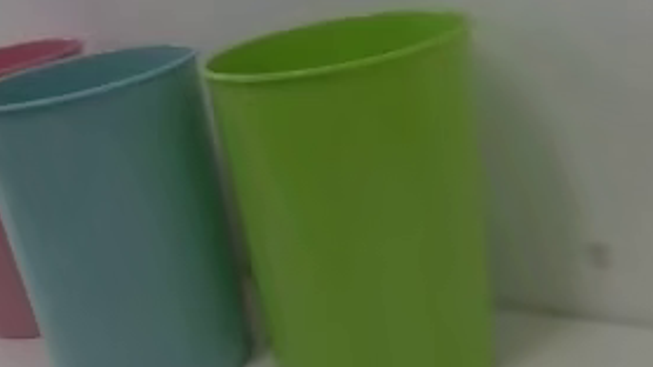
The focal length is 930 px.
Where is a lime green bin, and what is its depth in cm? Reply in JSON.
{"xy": [358, 182], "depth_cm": 48.2}
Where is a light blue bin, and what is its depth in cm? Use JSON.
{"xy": [111, 203], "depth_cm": 55.5}
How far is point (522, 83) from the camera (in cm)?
55.8
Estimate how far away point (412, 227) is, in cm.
49.9
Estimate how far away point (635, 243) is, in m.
0.569
